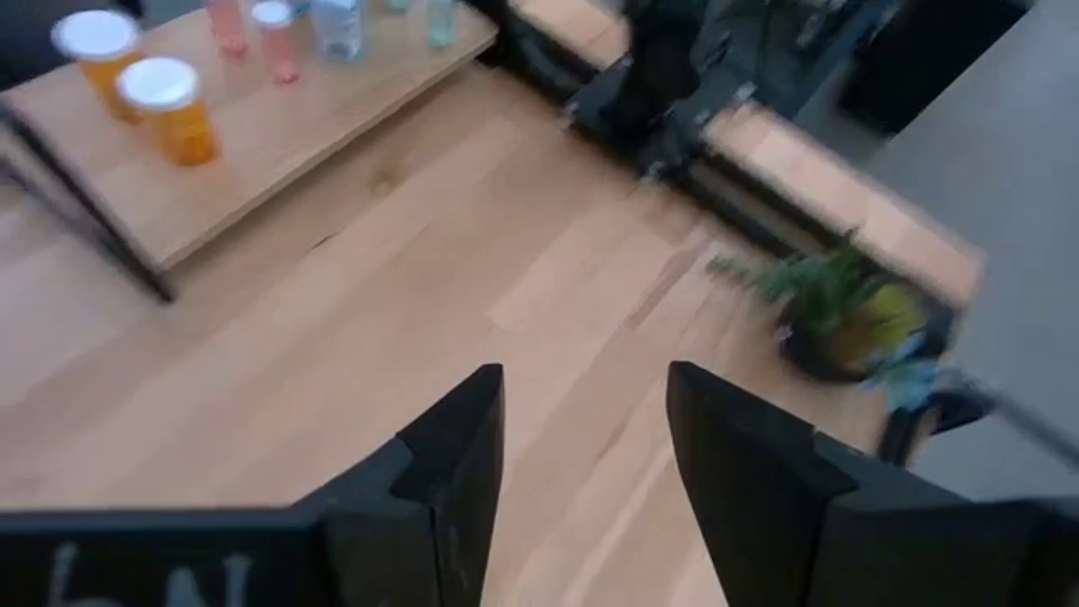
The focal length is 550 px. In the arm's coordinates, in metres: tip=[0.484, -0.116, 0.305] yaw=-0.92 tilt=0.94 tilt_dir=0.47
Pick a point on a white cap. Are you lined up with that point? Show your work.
White cap: pixel (95, 34)
Where the gripper would land if lowered straight down: (450, 559)
Offset right in the picture ≈ -0.276 m
Offset up in the picture ≈ 0.297 m
Picture right, in the arm's axes = (cos(yaw), sin(yaw)) = (cos(-0.92), sin(-0.92)) = (0.606, -0.796)
Picture up, in the arm's axes = (-sin(yaw), cos(yaw)) = (0.796, 0.606)
Move = offset right × picture right + offset up × picture up = -0.276 × (0.606, -0.796) + 0.297 × (0.796, 0.606) = (0.069, 0.400) m
Goal = tip + move = (0.484, -0.116) + (0.069, 0.400) = (0.553, 0.284) m
Length of the move = √(0.069² + 0.400²) = 0.406 m
Lined up (within 0.02 m)? 0.406 ≥ 0.02, so no
